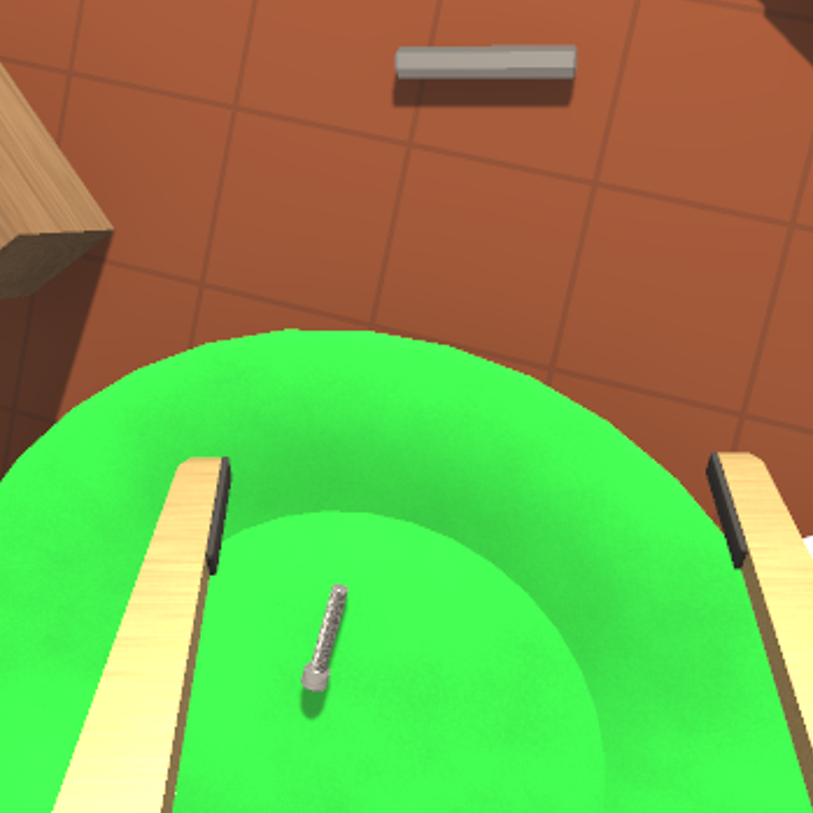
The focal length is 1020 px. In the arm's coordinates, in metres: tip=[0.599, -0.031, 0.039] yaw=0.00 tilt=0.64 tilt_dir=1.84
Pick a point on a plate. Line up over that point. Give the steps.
Plate: pixel (457, 646)
Going straight down, the gripper lands at: (505, 392)
Error right in the picture ≈ -0.013 m
Error up in the picture ≈ -0.062 m
Picture right, in the arm's axes = (cos(yaw), sin(yaw)) = (cos(0.00), sin(0.00)) = (1.000, 0.000)
Picture up, in the arm's axes = (-sin(yaw), cos(yaw)) = (0.000, 1.000)
Move = error right × picture right + error up × picture up = -0.013 × (1.000, 0.000) + (-0.062) × (0.000, 1.000) = (-0.013, -0.062) m
New position = tip + move = (0.599, -0.031) + (-0.013, -0.062) = (0.586, -0.093) m
Length of the move = √((-0.013)² + (-0.062)²) = 0.063 m
Lined up before the move (within 0.02 m)? 0.063 ≥ 0.02, so no
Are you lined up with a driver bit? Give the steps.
Driver bit: pixel (485, 61)
Going straight down, the gripper lands at: (505, 392)
Error right in the picture ≈ -0.006 m
Error up in the picture ≈ 0.070 m
Picture right, in the arm's axes = (cos(yaw), sin(yaw)) = (cos(0.00), sin(0.00)) = (1.000, 0.000)
Picture up, in the arm's axes = (-sin(yaw), cos(yaw)) = (0.000, 1.000)
Move = error right × picture right + error up × picture up = -0.006 × (1.000, 0.000) + 0.070 × (0.000, 1.000) = (-0.006, 0.070) m
New position = tip + move = (0.599, -0.031) + (-0.006, 0.070) = (0.593, 0.039) m
Length of the move = √((-0.006)² + 0.070²) = 0.070 m
Lined up (within 0.02 m)? 0.070 ≥ 0.02, so no
